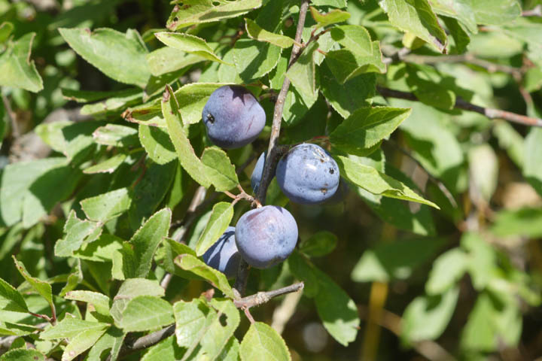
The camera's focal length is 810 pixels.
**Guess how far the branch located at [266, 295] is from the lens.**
Roughly 0.254 m from the viewpoint.

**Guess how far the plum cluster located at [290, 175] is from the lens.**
Roughly 0.256 m from the viewpoint.

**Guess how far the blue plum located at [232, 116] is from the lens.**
Roughly 0.261 m from the viewpoint.

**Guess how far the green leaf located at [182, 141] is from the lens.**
Roughly 0.249 m from the viewpoint.

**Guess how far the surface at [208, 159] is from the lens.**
Roughly 0.258 m from the viewpoint.

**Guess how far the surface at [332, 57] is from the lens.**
Roughly 0.266 m from the viewpoint.

